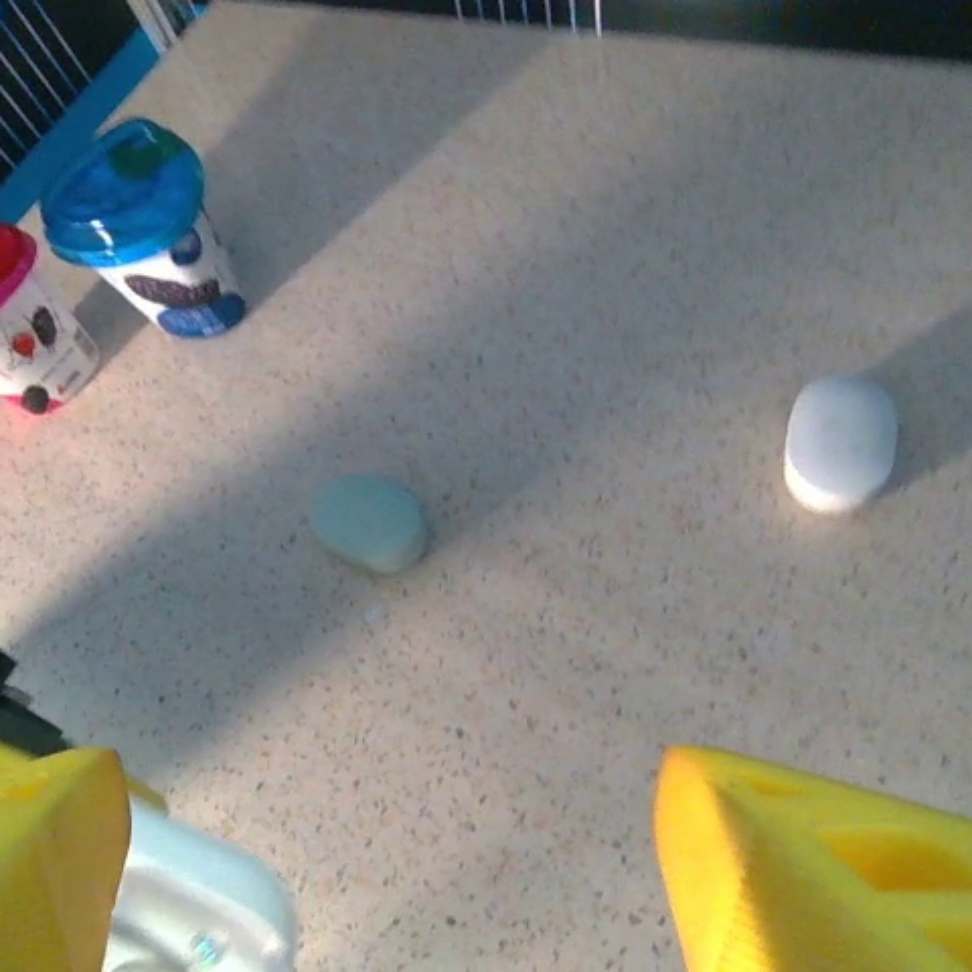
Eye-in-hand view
Question: Give the sideways direction in the photo in which the white case near (841, 442) must be moved to align with the gripper.
Answer: Left.

Question: Along the gripper's pointing axis, does a displacement of 55 cm bring the fingertips beyond the plane level with the mint case near (371, 523)? Write 1 for yes and 0 for no.
Answer: 1

Question: gripper goes 10 cm forward, fingertips short of the white case near (841, 442)? Write 1 for yes and 0 for no.
Answer: 1

Question: The white case near (841, 442) stays put; if you carried the mint case near (371, 523) there, would you move it right or left across the image?
Answer: Right.

